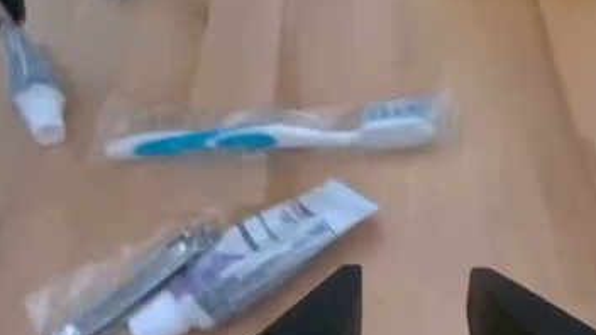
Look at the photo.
Query: distance from camera to the white tube at 251,251 (centimeters)?
Result: ~21.3 cm
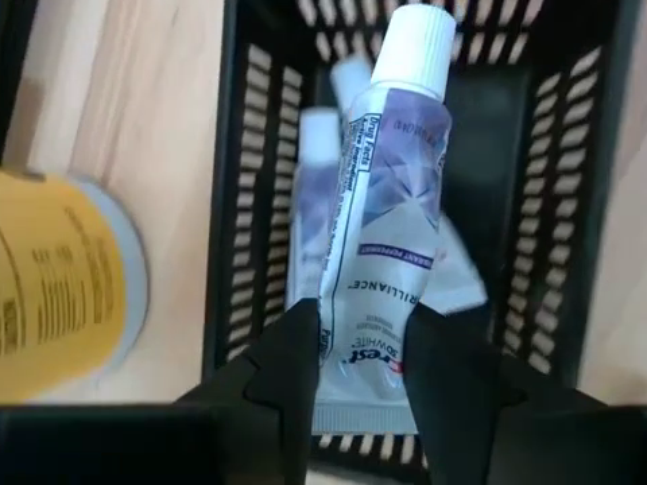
Query: distance from camera to the black basket at 561,175 (centimeters)?
Result: ~13.4 cm
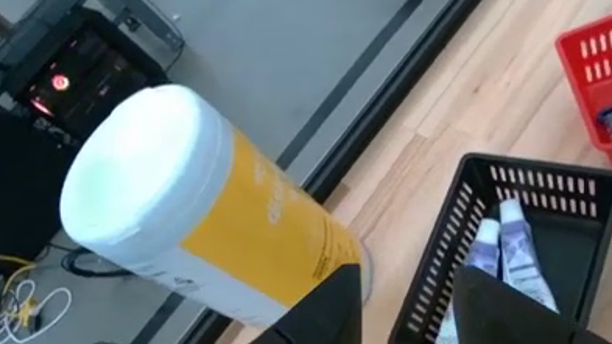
Query: distance from camera to pixel 396,120 (centimeters)?
Result: ~49.4 cm
